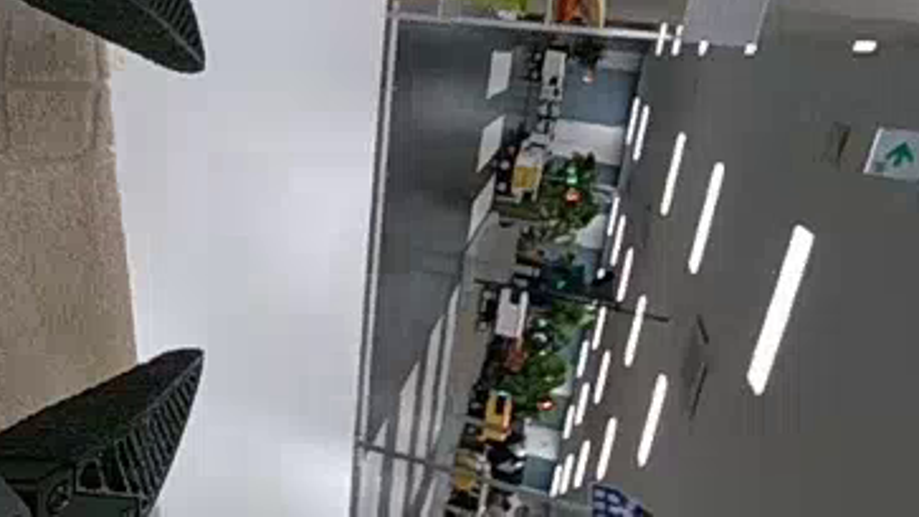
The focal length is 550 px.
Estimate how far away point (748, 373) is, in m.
4.29
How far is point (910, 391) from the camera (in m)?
2.49
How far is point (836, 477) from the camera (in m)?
2.93
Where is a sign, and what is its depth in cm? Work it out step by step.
Location: (900, 155)
Edge pixels: (894, 179), (904, 129)
Size in pixels = √((904 − 894)² + (179 − 129)²) = 51 px
Actual size ≈ 23.4 cm
Distance from the camera = focal length × actual size / size in pixels = 550 × 23.4 / 51 = 252.4 cm
